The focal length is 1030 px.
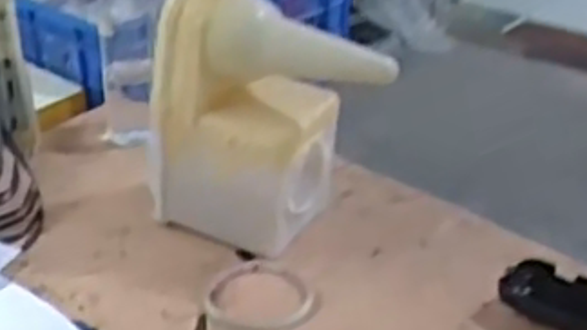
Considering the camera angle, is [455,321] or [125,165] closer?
[455,321]

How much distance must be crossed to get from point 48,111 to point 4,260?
326mm

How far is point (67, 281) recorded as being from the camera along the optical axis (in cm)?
80.0

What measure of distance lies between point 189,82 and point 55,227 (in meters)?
0.184

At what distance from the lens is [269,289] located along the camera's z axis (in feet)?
2.636

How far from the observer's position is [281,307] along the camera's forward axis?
786 millimetres

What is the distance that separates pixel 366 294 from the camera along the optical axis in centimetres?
80.5

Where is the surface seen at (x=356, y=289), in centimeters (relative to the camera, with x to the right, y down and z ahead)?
(4.8, 9.7, 80.9)

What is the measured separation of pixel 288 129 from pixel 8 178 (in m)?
0.273

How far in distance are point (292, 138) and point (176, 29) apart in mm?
124

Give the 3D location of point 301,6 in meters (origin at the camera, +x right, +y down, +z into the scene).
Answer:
(0.009, -0.193, 1.277)

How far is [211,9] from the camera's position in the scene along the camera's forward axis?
0.795 m

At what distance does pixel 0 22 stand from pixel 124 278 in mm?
291

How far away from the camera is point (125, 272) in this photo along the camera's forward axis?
81.9 centimetres

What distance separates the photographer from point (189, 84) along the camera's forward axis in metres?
0.808

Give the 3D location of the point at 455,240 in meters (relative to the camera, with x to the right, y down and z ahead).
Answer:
(0.133, 0.063, 0.876)

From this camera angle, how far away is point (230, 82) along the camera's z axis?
0.814m

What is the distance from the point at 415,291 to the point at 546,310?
0.096 m

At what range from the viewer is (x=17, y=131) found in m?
0.969
